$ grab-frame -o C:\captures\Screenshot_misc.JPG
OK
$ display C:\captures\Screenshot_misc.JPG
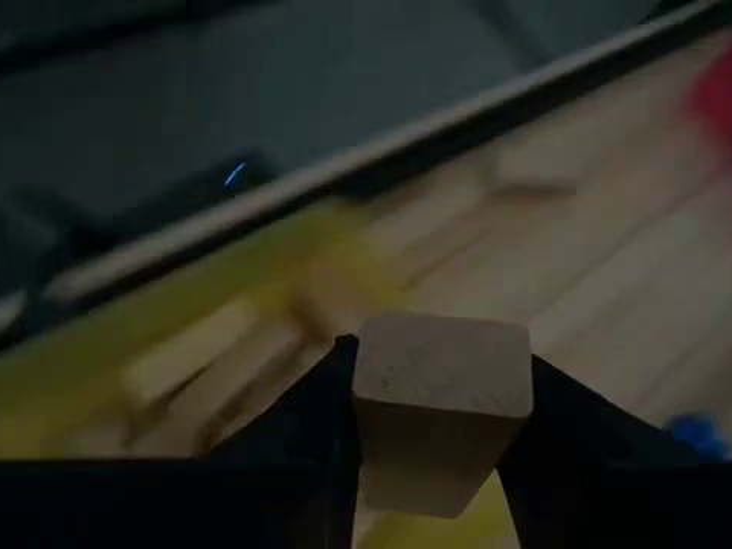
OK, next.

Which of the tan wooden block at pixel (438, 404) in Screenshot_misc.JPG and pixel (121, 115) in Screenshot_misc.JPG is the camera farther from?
Pixel (121, 115) in Screenshot_misc.JPG.
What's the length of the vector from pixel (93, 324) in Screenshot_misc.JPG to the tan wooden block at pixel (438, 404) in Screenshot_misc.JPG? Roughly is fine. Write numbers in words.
Two hundred four millimetres.
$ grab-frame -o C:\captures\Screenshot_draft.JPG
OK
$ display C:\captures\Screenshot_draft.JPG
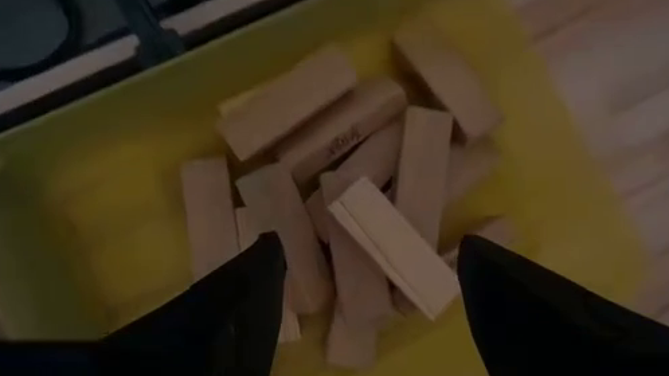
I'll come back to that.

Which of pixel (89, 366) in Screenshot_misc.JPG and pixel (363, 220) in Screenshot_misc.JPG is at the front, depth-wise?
Pixel (89, 366) in Screenshot_misc.JPG.
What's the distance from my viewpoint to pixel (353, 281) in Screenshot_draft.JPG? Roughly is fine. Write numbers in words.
Two hundred sixteen millimetres.
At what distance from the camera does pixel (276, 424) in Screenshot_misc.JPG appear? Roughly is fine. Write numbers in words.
Sixty-seven millimetres.
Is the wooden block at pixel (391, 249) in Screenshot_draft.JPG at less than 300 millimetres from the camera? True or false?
True.
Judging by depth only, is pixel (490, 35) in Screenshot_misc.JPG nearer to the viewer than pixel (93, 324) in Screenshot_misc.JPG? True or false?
False.
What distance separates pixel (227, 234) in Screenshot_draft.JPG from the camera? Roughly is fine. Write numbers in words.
Two hundred twenty-four millimetres.
